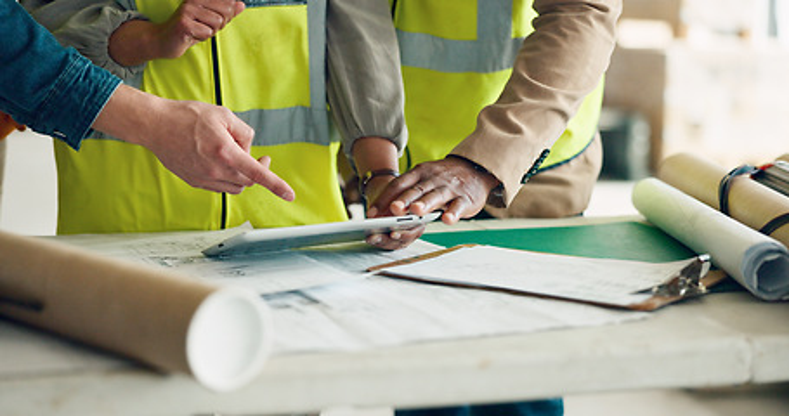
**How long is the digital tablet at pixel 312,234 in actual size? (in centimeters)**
approx. 21.7 centimetres

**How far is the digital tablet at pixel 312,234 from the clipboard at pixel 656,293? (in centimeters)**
approx. 30.7 centimetres

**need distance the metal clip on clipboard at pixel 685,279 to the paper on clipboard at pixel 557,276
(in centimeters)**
approx. 11.4 centimetres

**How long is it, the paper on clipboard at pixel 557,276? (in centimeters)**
approx. 30.2 centimetres

